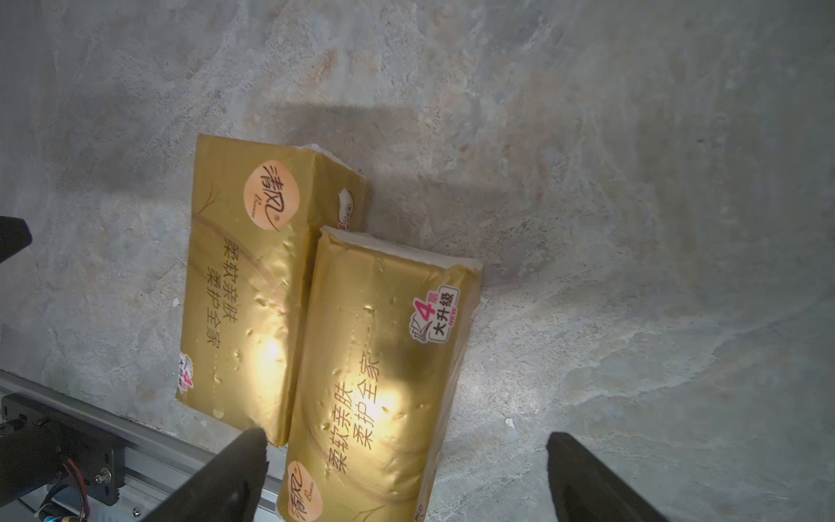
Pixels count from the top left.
Prompt: How much up or down, in end-effector terms, separates the jaws' aim from the gold tissue pack at (392, 298)? Roughly is fine.
Response: Estimate: 2cm up.

Prompt: Please estimate how far the gold tissue pack at (392, 298) lies ahead of the gripper tips along its pointing axis. Roughly is fine.
Response: Still 5cm.

